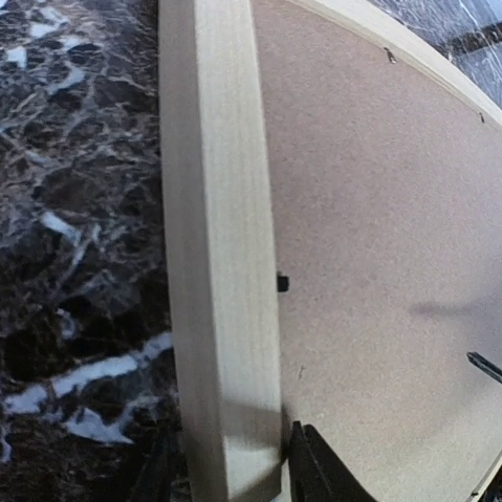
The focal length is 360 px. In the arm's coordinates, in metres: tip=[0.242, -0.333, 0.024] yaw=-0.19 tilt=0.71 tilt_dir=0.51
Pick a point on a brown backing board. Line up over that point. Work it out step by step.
Brown backing board: at (406, 203)
Where the gripper would land: (230, 443)
Gap right in the image ≈ 0.085 m
Gap up in the image ≈ 0.073 m
Image right, in the arm's axes = (cos(yaw), sin(yaw)) = (cos(-0.19), sin(-0.19)) = (0.982, -0.189)
Image up, in the arm's axes = (-sin(yaw), cos(yaw)) = (0.189, 0.982)
Move = gap right * image right + gap up * image up = 0.085 * (0.982, -0.189) + 0.073 * (0.189, 0.982) = (0.097, 0.056) m
New position = tip + move = (0.242, -0.333) + (0.097, 0.056) = (0.339, -0.277) m
Length of the move = sqrt(0.097^2 + 0.056^2) = 0.112 m
Lined up to begin with (within 0.02 m)? 0.112 >= 0.02, so no
